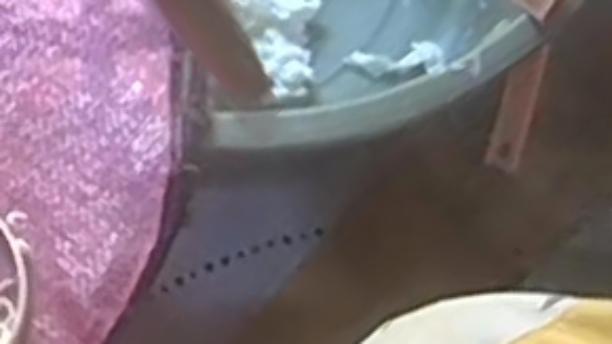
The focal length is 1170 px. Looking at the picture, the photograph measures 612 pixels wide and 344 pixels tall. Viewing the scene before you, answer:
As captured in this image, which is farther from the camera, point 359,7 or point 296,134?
point 359,7

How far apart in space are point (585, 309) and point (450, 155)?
0.35 meters

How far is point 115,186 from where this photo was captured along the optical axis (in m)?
0.46

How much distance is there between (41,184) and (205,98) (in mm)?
77

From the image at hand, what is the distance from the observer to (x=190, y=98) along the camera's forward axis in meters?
0.48

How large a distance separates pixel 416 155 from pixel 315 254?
0.271 ft

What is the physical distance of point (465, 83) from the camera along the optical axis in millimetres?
517

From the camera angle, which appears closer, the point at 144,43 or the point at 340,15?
the point at 144,43

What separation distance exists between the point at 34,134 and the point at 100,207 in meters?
0.04

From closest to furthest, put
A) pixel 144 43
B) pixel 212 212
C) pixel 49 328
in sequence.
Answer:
1. pixel 49 328
2. pixel 144 43
3. pixel 212 212

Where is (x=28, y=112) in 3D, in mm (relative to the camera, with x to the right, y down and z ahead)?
(-115, -25, 478)

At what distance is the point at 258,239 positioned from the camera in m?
0.66

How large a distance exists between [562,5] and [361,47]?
0.687 ft

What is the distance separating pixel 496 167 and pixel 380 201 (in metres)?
0.07

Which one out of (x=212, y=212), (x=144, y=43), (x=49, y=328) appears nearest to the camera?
(x=49, y=328)

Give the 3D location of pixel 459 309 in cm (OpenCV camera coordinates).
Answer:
(4.8, 4.4, 38.3)

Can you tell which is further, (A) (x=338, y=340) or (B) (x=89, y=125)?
(A) (x=338, y=340)

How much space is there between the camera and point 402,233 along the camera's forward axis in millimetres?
673

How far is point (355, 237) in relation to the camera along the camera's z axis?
0.67m

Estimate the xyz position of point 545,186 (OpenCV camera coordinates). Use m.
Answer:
(0.135, 0.009, 0.691)

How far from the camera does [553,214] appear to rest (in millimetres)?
685

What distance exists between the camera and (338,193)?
0.67 metres

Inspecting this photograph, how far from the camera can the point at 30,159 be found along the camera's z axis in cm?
47.0
